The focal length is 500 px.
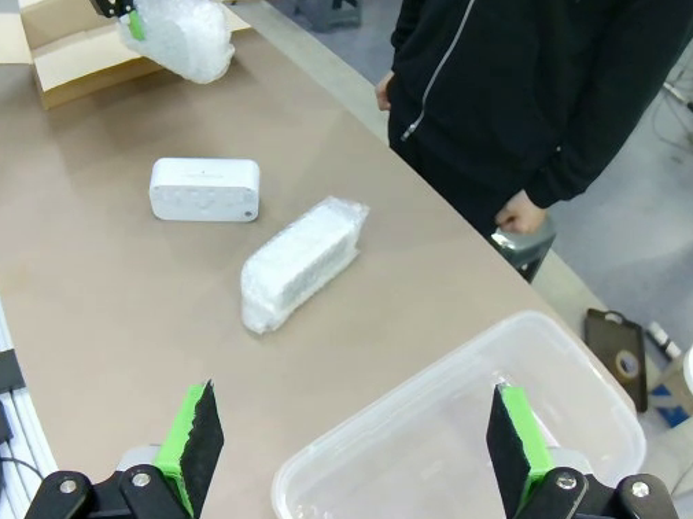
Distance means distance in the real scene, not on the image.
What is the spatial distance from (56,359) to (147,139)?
36.9cm

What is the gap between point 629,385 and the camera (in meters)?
1.583

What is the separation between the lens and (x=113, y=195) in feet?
2.062

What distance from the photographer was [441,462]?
0.484 meters

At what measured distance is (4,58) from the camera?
2.002ft

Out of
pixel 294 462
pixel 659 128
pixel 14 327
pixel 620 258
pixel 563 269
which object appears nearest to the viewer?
pixel 294 462

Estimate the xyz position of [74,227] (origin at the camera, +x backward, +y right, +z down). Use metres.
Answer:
(-0.587, -0.356, -0.042)

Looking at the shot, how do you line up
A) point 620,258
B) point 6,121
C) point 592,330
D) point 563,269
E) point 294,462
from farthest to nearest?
point 620,258
point 563,269
point 592,330
point 6,121
point 294,462

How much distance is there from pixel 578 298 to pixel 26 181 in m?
1.858

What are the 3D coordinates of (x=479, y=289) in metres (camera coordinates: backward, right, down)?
(-0.625, 0.171, 0.038)

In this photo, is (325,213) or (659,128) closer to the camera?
(325,213)

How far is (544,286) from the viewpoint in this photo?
183.7 cm

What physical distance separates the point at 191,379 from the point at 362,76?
225.1 cm

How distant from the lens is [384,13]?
2.969 m

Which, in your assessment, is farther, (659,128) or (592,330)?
(659,128)

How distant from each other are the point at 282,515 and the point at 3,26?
0.882 meters

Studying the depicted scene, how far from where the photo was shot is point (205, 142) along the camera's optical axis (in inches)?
28.12

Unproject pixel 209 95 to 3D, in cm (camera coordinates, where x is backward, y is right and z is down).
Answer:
(-78.4, -22.9, -27.5)

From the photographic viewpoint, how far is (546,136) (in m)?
0.730

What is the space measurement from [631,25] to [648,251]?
190.2 cm

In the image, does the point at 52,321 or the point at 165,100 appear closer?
the point at 52,321

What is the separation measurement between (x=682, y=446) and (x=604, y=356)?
49.4 centimetres

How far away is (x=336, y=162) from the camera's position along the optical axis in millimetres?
726
